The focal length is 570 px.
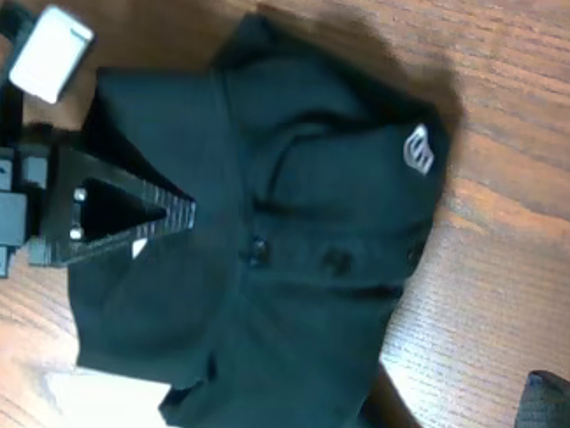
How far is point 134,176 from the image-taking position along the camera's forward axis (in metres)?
0.29

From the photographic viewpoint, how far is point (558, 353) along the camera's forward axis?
13.01 inches

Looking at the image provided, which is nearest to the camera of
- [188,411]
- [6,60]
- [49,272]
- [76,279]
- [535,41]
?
[6,60]

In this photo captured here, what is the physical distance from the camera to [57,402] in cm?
43.1

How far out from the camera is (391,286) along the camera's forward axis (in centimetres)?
32.3

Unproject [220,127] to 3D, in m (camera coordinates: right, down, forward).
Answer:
(-0.036, -0.047, 0.306)

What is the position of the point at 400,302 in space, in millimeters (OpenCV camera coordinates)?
(68, 53, 348)

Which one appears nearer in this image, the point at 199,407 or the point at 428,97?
the point at 428,97

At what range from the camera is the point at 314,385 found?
334mm

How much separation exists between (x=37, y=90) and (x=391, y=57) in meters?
0.19

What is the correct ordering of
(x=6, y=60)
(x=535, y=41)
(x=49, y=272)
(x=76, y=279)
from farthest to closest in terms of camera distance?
(x=49, y=272), (x=76, y=279), (x=535, y=41), (x=6, y=60)

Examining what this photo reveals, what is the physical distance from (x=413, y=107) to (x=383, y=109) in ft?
0.06

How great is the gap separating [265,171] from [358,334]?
0.346 ft

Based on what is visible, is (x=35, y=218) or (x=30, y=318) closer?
(x=35, y=218)

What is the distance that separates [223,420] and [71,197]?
0.565 ft

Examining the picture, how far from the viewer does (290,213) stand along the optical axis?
1.022ft

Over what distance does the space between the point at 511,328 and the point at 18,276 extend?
34.2 cm

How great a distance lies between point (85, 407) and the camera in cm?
42.5

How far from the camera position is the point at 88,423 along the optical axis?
1.401ft

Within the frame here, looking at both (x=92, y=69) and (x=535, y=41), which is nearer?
(x=535, y=41)

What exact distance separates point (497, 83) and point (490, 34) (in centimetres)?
2.6

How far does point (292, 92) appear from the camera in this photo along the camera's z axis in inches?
12.21

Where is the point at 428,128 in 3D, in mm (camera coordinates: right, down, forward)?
(74, -44, 305)
